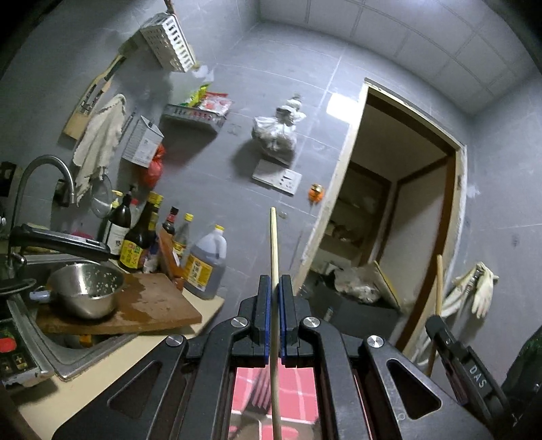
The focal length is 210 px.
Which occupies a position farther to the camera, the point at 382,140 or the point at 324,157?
the point at 382,140

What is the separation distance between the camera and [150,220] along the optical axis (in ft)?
2.00

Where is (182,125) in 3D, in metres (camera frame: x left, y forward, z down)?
(0.392, 0.768, -0.452)

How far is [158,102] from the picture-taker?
0.63 meters

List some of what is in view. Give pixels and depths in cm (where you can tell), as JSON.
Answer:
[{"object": "tap", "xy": [70, 188]}, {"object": "sink", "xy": [85, 358]}, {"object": "steel bowl", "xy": [86, 291]}, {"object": "wet wooden board", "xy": [163, 304], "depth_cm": 41.0}, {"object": "pale wooden chopstick", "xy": [273, 243]}, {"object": "white slotted utensil basket", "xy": [169, 43]}]

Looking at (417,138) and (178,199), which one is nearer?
(178,199)

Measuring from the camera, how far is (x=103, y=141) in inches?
16.99

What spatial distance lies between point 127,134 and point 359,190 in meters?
2.15

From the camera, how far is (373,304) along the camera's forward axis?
1.16 m

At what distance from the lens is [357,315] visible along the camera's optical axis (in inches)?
43.54

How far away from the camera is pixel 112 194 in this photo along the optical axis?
0.60 m

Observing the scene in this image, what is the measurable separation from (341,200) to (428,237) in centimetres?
106.4

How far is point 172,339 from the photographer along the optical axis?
6.3 cm

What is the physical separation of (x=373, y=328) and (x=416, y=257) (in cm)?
60.3

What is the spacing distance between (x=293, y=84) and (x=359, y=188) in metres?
1.58

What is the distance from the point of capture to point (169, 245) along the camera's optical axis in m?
0.60

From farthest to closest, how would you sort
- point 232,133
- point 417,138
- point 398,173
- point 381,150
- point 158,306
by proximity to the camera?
1. point 398,173
2. point 381,150
3. point 417,138
4. point 232,133
5. point 158,306

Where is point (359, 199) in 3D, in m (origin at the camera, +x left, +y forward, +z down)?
(-0.949, 2.108, -0.311)
